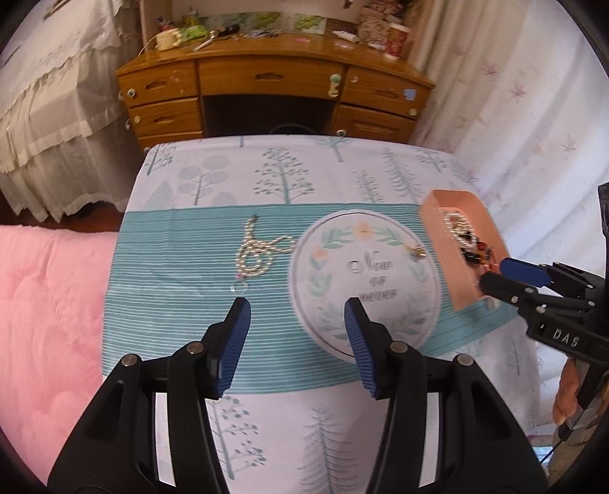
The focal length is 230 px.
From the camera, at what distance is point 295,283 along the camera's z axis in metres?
0.258

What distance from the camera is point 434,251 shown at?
301 millimetres

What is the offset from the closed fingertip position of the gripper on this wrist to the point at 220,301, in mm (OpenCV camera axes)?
(-84, 34, 107)

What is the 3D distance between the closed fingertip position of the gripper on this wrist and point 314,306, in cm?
12.4

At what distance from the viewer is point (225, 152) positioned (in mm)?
360

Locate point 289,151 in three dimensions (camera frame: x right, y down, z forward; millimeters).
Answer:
(-14, -148, 376)

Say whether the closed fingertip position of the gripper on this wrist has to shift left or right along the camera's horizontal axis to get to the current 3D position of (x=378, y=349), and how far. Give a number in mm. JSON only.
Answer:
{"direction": "right", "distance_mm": 30}

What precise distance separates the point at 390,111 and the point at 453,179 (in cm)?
50.2

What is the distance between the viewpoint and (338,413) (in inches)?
7.32

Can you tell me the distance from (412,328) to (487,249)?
0.576ft

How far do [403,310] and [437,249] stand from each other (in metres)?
0.111

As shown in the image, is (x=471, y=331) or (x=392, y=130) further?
(x=392, y=130)

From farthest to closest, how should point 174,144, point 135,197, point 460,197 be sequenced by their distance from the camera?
point 174,144 → point 460,197 → point 135,197

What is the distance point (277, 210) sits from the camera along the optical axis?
30.8 cm

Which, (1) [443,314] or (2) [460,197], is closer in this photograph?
(1) [443,314]

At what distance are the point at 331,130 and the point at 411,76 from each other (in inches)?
15.32

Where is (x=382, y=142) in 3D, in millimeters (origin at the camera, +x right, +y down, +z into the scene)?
(173, -197, 429)

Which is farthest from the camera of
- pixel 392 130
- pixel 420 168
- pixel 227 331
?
pixel 392 130

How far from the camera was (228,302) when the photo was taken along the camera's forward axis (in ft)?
0.780

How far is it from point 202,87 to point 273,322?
0.808m

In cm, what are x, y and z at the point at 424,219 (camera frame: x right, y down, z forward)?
(19.5, -2.8, 32.1)

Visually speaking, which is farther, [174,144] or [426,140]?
[426,140]

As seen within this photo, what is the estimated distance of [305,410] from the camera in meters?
0.186

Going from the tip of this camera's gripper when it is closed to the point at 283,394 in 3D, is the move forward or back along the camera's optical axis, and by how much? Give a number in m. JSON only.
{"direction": "forward", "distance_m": 0.063}

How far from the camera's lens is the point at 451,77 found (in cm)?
53.5

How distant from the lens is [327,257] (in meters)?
0.280

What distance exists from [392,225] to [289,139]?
23.2 centimetres
